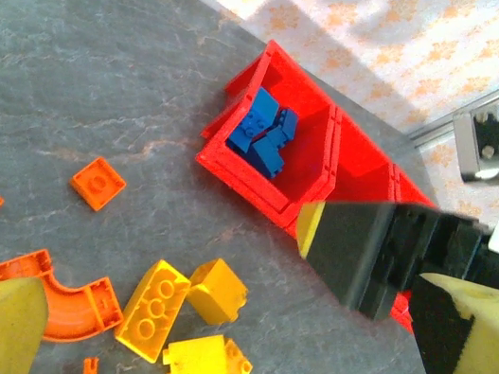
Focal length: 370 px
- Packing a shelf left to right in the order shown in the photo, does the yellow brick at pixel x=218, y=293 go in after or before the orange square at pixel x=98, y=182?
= after
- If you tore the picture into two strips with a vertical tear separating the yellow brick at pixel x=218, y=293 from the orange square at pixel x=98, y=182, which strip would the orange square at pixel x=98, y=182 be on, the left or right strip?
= left
